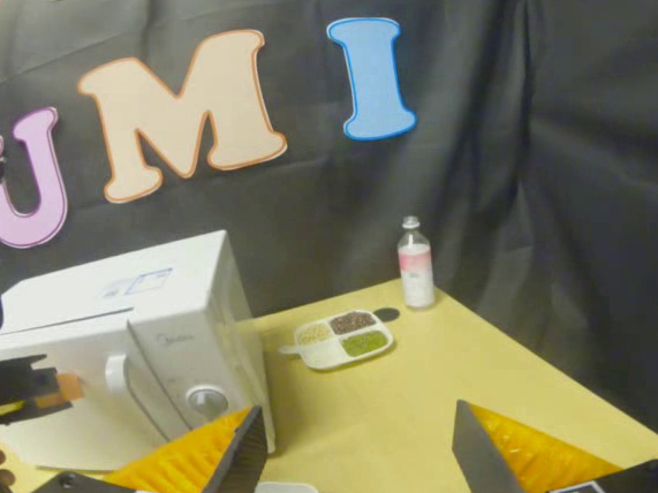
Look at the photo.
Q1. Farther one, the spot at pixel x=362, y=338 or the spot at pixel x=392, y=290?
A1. The spot at pixel x=392, y=290.

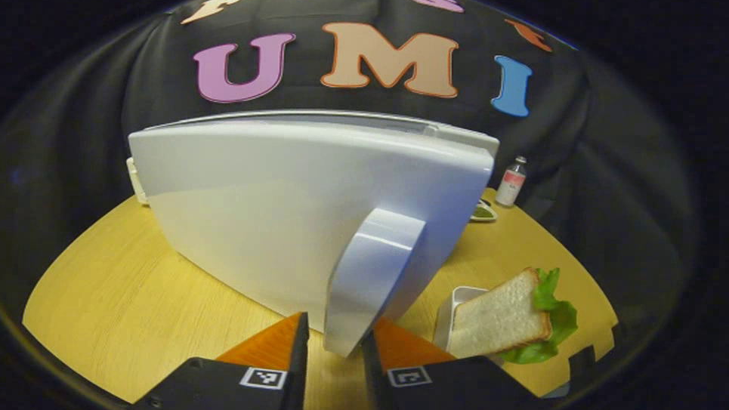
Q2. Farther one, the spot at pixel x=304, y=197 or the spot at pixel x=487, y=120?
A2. The spot at pixel x=487, y=120.

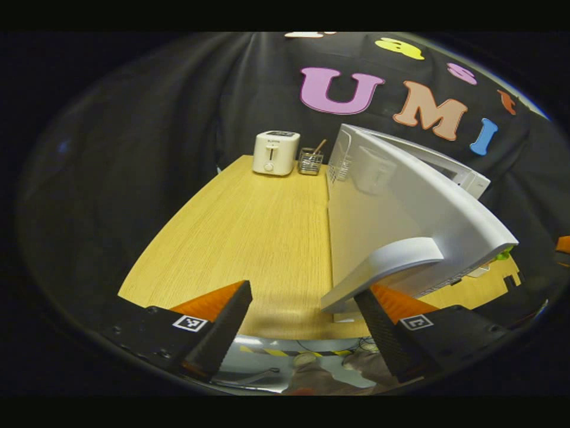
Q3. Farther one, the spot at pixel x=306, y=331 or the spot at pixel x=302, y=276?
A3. The spot at pixel x=302, y=276.

